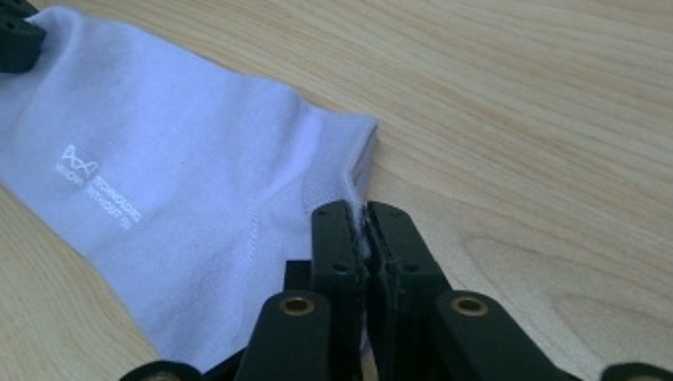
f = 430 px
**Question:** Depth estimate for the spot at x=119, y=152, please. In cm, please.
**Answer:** Approximately 15 cm

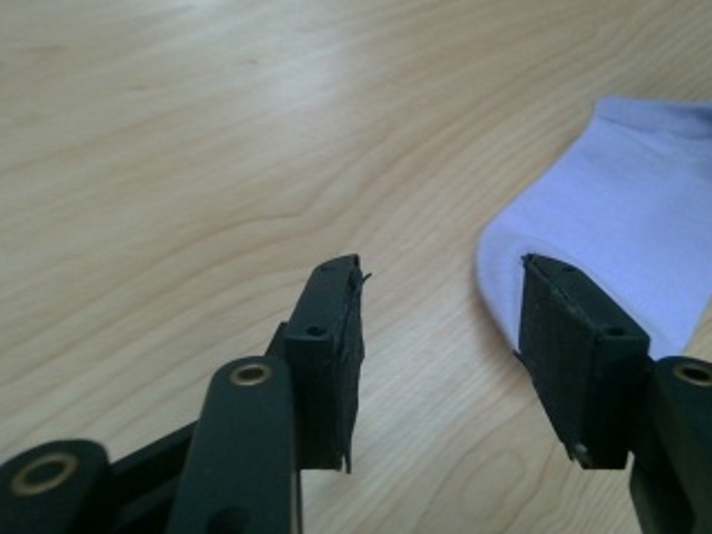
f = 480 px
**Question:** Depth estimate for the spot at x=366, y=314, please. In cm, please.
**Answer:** Approximately 17 cm

